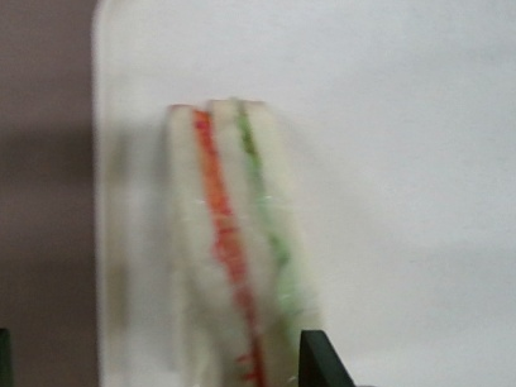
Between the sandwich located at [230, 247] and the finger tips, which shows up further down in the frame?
The finger tips.

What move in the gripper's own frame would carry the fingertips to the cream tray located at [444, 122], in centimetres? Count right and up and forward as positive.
(13.5, 6.6, 8.8)

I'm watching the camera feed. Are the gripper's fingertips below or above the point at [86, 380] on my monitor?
Above.

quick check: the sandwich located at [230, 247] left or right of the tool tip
right

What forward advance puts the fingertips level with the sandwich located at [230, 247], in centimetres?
3.5

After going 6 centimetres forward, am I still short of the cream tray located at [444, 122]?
Yes.

